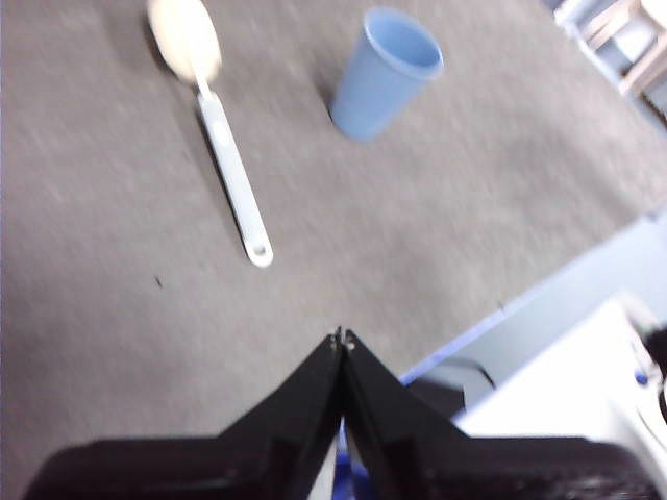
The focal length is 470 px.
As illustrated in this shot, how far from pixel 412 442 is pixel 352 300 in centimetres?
33.6

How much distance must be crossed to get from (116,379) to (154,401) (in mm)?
27

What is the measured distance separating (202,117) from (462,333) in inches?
11.64

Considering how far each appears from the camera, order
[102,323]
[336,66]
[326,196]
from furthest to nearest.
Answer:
1. [336,66]
2. [326,196]
3. [102,323]

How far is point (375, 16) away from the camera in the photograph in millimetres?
453

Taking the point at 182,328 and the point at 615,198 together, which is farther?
the point at 615,198

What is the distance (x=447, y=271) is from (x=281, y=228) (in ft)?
0.55

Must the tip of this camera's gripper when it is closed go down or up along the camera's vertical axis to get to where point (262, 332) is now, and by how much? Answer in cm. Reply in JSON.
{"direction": "down", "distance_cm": 3.3}

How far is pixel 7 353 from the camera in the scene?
27.3 centimetres

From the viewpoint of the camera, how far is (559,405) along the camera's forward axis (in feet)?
1.43

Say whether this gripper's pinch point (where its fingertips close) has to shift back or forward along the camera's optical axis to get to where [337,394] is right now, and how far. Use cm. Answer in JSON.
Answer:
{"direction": "back", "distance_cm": 2.0}

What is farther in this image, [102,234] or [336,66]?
[336,66]

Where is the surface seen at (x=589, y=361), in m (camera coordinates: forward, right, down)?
(0.482, 0.251, 0.113)

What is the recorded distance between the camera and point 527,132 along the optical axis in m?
0.65

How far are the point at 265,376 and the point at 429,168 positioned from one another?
0.997ft

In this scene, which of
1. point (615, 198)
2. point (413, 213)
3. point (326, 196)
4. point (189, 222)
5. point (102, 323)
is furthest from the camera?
point (615, 198)

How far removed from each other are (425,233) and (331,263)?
0.12 meters

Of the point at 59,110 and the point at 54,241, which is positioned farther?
the point at 59,110

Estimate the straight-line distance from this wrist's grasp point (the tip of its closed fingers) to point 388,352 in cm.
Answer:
25.9

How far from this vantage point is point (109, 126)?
14.77 inches

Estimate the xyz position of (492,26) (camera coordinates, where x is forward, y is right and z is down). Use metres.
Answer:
(0.777, 0.247, -0.367)

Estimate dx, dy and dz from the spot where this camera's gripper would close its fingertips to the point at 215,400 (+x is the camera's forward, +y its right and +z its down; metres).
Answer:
(0.176, -0.082, 0.071)

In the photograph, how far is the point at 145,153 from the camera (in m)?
0.38

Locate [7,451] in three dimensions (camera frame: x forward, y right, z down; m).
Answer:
(0.251, -0.178, 0.107)

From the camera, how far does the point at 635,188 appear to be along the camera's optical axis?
708mm

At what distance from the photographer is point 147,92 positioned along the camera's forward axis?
1.342 feet

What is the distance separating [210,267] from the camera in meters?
0.35
